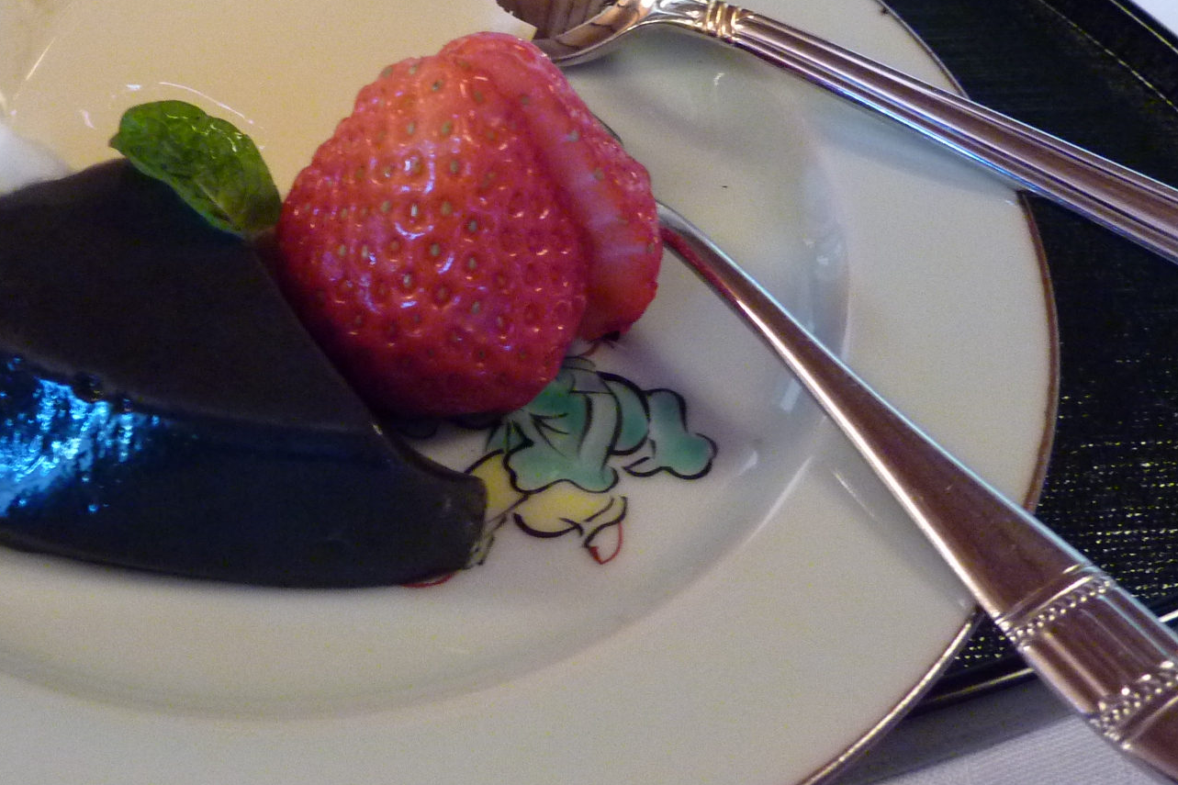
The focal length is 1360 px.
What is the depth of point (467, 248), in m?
0.140
